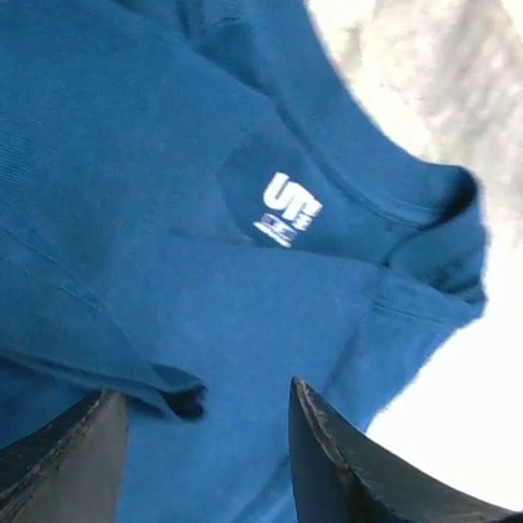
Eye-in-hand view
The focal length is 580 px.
Which side would I find the blue cloth near <34, 188> on relative to my fingers, left or right? Reply in plain English.

For alignment with the blue cloth near <34, 188>, the direction of travel is left.

Along the gripper's forward direction, how far do the fingertips have left to the blue cloth near <34, 188>? Reply in plain English.

Moving straight along its axis, the tool tip reaches the level of the blue cloth near <34, 188> after 35 millimetres.

